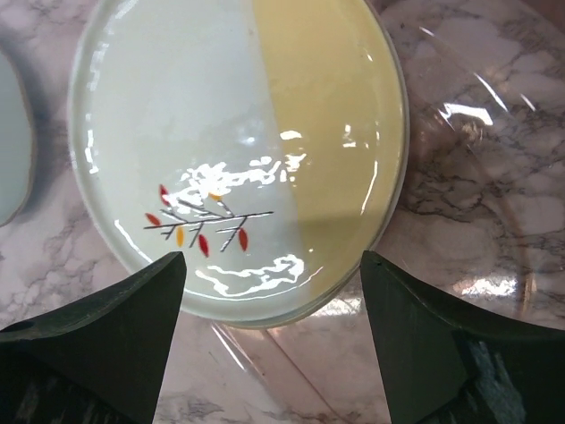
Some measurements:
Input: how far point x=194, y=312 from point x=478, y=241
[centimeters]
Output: About 17.6 cm
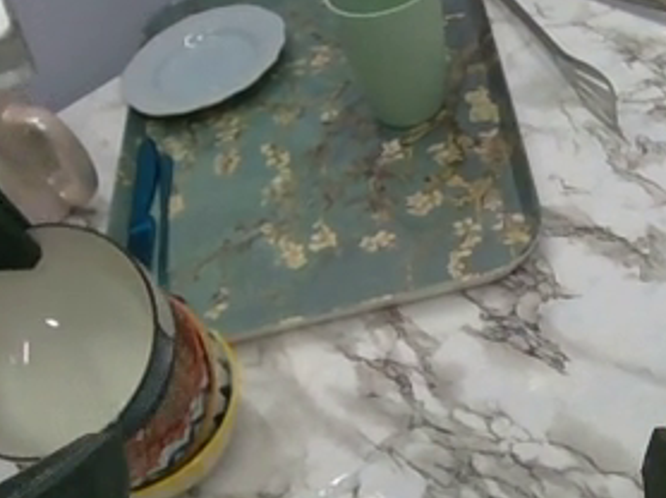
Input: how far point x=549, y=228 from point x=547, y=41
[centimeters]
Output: About 19.3 cm
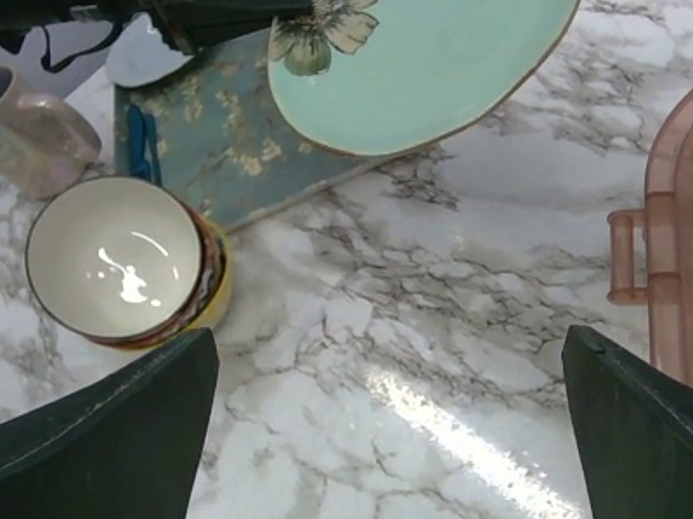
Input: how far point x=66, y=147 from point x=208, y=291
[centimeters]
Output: About 31.9 cm
